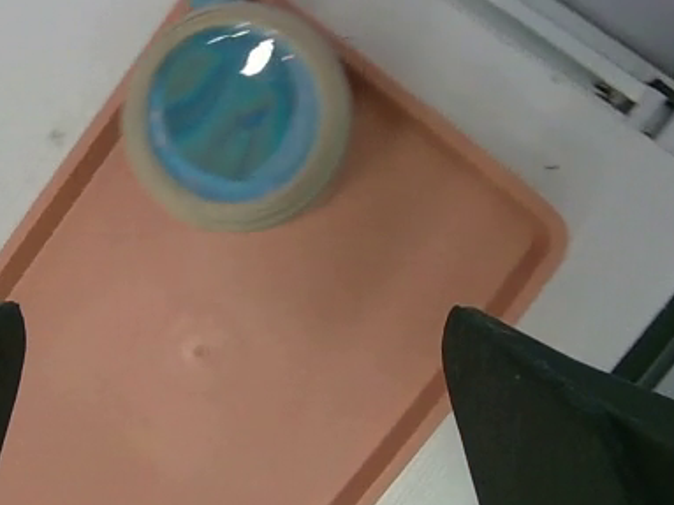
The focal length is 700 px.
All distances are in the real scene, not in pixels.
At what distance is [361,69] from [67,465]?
26.5 cm

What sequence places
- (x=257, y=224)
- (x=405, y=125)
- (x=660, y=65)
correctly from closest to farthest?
(x=257, y=224) < (x=405, y=125) < (x=660, y=65)

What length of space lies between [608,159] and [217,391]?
235 mm

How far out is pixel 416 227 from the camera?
36.0cm

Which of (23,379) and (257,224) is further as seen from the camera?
(23,379)

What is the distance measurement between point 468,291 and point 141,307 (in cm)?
17.1

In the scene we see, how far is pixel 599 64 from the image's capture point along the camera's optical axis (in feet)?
1.268

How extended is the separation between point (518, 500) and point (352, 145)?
26.0cm

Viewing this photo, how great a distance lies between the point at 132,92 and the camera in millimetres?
244

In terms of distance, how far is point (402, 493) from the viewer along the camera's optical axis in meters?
0.384

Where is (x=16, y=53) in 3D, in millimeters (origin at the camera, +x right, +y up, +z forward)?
(-183, 114, 373)

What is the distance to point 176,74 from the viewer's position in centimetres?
24.3

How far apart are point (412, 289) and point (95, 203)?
174mm

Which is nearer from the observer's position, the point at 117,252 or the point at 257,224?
the point at 257,224

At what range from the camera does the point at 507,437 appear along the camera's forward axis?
11.9cm

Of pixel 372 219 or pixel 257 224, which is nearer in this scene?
pixel 257 224

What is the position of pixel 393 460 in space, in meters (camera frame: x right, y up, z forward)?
(0.027, -0.103, 0.354)

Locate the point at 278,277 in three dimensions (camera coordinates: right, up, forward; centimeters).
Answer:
(-3.1, -1.3, 36.4)

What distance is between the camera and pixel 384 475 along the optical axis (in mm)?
357

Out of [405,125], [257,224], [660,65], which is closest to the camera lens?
[257,224]

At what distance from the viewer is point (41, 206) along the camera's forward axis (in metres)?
0.342

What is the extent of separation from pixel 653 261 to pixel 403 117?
14.8cm

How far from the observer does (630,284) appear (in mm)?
375
